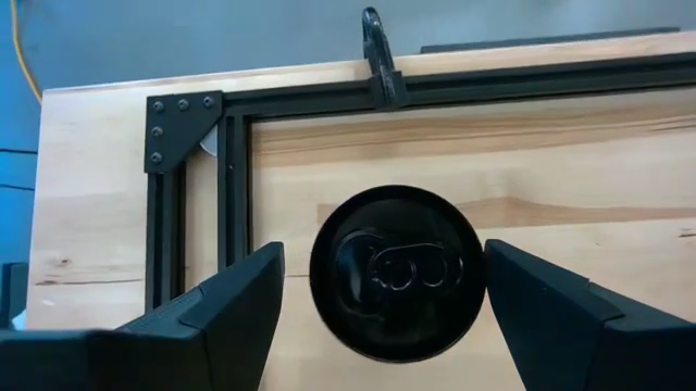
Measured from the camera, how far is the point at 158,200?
0.840ft

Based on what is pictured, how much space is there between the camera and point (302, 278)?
10.02 inches

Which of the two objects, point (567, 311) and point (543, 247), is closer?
point (567, 311)

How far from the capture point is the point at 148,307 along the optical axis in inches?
9.56

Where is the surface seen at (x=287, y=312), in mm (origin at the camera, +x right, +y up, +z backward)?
(-45, -82, -252)

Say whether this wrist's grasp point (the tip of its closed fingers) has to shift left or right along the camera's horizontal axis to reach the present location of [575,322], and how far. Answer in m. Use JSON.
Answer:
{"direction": "right", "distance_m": 0.033}

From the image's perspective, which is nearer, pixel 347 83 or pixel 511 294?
pixel 511 294

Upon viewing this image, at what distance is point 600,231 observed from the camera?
0.24 meters

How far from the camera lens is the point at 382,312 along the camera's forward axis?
10.1 centimetres

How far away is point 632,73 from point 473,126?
4.41 inches

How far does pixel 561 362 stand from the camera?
0.07 meters

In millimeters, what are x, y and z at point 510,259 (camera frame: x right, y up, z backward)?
(41, -15, -89)

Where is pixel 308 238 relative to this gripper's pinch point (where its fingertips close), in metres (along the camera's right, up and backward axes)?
(-0.041, -0.010, -0.148)

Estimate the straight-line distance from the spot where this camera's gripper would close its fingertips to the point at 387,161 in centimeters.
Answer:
15.8

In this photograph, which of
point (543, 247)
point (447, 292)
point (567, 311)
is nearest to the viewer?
point (567, 311)

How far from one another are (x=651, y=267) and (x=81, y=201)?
0.42 metres

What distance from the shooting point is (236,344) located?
72 millimetres

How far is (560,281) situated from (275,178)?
0.22 metres

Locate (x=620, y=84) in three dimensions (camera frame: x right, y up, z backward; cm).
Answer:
(18.9, 8.0, -24.4)

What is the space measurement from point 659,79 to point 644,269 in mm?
133

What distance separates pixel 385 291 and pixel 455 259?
0.02 metres

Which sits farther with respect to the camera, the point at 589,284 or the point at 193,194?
the point at 193,194

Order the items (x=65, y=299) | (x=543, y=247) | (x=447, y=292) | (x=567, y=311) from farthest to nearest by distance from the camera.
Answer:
(x=65, y=299) → (x=543, y=247) → (x=447, y=292) → (x=567, y=311)

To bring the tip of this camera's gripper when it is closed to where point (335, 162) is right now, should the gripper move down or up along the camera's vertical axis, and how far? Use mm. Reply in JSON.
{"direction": "up", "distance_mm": 46}

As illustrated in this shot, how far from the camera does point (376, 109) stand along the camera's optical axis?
0.26 m

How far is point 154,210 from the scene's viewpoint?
253mm

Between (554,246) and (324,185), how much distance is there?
0.548ft
